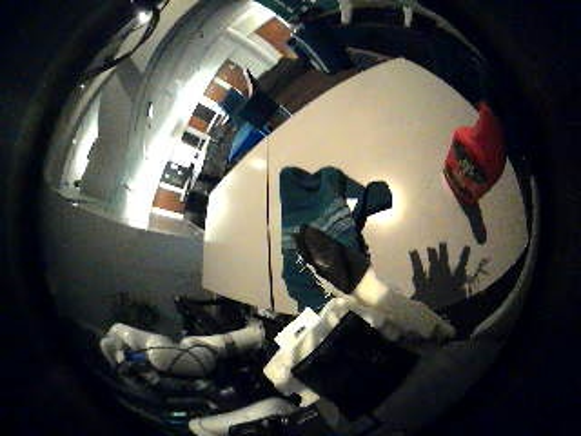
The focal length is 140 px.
In camera coordinates, the spot at (264, 171) has a depth of sixty-four centimetres.
The distance of the spot at (180, 246) from the spot at (382, 144) is about two hundred twenty-eight centimetres.
The camera sees the spot at (391, 106) at a depth of twenty-eight centimetres.
The spot at (264, 171) and the spot at (362, 106) are fifty centimetres apart.
The z-distance from the camera to the spot at (180, 246) is one hundred fifty-nine centimetres.
Comparing how far the spot at (362, 106) and the spot at (382, 144) are from the camera, the farther is the spot at (362, 106).
The estimated distance from the spot at (391, 206) to the spot at (391, 106) is thirty-three centimetres.
